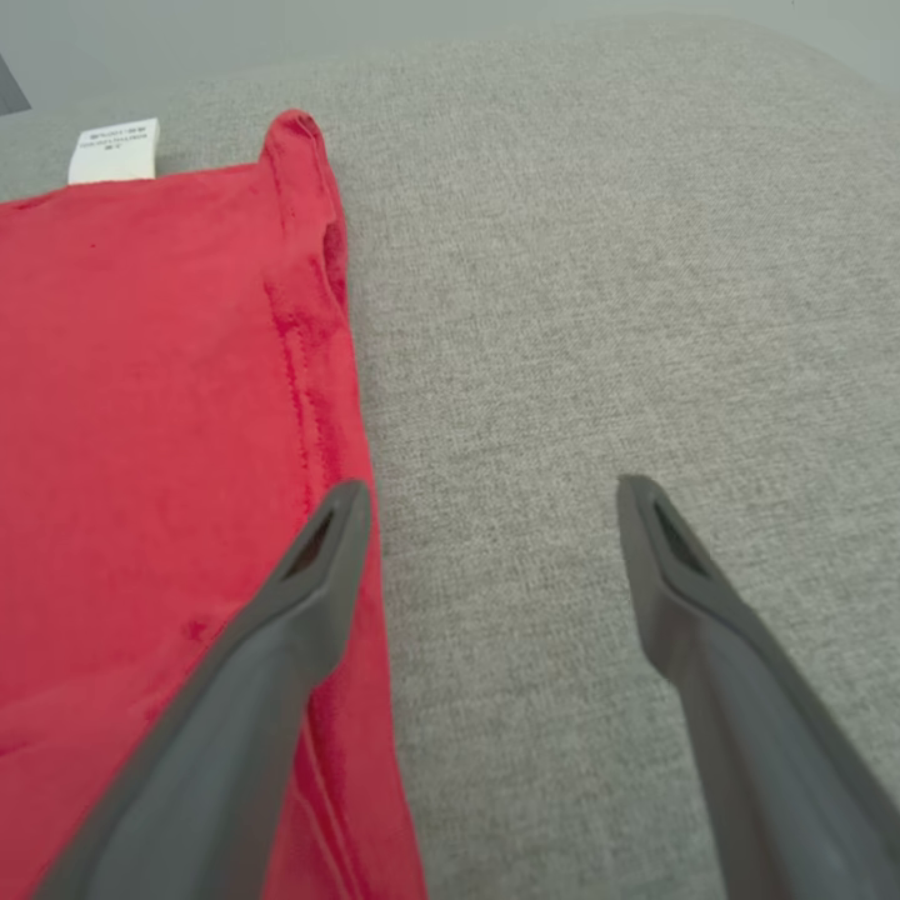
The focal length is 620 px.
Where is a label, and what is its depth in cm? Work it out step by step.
Location: (115, 151)
Endpoints: (73, 154), (157, 148)
Size in the image = sqrt((157 - 73)**2 + (154 - 148)**2) = 84 px
Physical size ~ 2.8 cm
Distance from the camera = focal length * physical size / size in the image = 620 * 2.8 / 84 = 20.7 cm
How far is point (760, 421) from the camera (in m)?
0.138
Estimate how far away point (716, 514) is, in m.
0.124
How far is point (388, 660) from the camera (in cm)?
10.8
